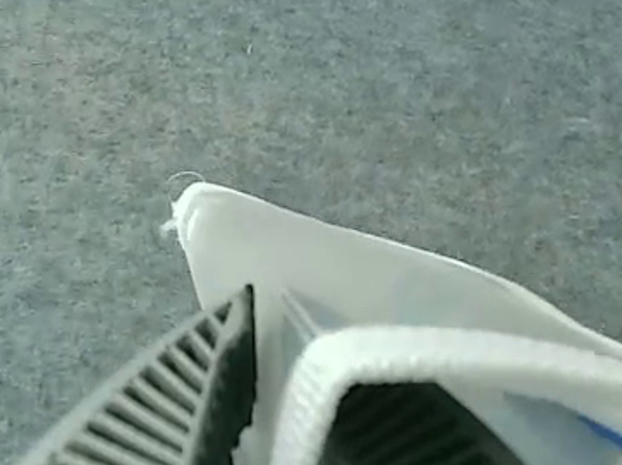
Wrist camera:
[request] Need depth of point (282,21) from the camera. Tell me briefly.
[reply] About 34.8 cm.
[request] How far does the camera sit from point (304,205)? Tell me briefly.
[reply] The depth is 30.9 cm.
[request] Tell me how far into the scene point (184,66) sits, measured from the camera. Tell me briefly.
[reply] 33.3 cm, roughly.
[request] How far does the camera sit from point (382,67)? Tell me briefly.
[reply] Close to 34.2 cm.
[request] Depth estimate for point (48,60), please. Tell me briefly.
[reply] Roughly 32.8 cm from the viewpoint.
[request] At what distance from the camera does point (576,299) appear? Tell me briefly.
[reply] Roughly 30.1 cm from the viewpoint.
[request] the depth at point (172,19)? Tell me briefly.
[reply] Close to 34.3 cm.
